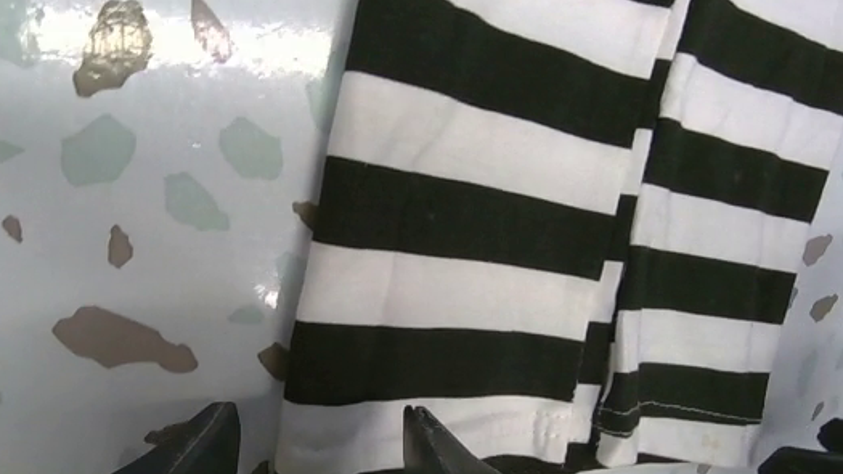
(1) How far ahead of the fingertips, along the gripper's axis, is the cloth at (590, 116) (centimetres)? Just the number.
Solution: 7.8
(2) Give the horizontal offset in the image from the fingertips to the cloth at (590, 116). [centimetres]
Solution: 7.6 right
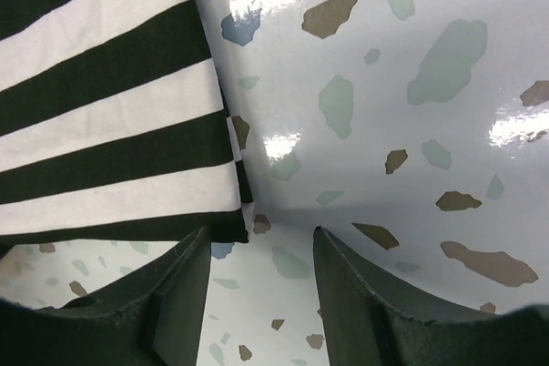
(3) How far ahead of the fingertips, along the gripper's axis, is the cloth at (100, 137) (centimetres)? Just the number.
Solution: 4.5
(4) Give the horizontal offset in the image from the fingertips to the cloth at (100, 137). [centimetres]
Solution: 7.6 left
